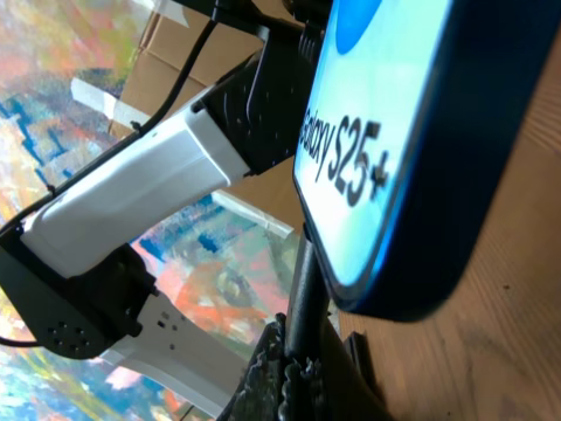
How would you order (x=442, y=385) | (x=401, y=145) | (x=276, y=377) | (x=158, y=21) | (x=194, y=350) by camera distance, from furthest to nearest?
(x=158, y=21), (x=442, y=385), (x=194, y=350), (x=276, y=377), (x=401, y=145)

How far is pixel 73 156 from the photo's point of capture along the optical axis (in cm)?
89.6

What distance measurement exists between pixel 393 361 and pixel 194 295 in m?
0.681

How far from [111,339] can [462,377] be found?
0.369 metres

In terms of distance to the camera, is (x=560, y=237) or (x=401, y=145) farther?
(x=560, y=237)

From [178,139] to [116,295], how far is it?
0.609 feet

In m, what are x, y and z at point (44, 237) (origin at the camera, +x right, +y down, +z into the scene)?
(-0.177, 0.021, 0.287)

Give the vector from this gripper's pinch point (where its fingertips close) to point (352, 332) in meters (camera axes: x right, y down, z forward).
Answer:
(0.121, 0.173, 0.546)

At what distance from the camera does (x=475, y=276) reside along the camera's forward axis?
18.74 inches

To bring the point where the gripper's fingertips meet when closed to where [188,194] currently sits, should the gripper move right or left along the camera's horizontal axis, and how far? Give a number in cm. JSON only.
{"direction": "left", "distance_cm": 6.3}

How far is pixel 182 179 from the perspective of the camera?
0.819ft

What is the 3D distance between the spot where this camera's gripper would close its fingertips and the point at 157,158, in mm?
182

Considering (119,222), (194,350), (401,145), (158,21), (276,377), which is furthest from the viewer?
(158,21)

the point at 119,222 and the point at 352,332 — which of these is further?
the point at 352,332

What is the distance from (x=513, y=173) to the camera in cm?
50.4

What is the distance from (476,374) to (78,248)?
41.0 centimetres

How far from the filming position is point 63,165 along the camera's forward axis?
2.972ft

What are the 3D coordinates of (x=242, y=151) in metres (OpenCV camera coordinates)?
(-0.022, -0.035, 0.225)

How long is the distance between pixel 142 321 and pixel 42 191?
29.29 inches

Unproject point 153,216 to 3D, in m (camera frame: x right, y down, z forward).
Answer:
(-0.091, 0.005, 0.274)

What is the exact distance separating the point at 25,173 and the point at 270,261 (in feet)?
2.099

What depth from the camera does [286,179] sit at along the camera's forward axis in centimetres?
91.2

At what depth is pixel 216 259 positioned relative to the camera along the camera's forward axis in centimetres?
102.7

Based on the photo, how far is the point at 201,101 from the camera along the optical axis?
0.724 feet

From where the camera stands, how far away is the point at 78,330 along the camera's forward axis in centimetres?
32.0

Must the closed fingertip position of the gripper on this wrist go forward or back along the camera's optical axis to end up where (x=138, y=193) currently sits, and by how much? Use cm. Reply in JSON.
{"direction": "forward", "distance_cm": 16.7}

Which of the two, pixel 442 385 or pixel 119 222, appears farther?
pixel 442 385
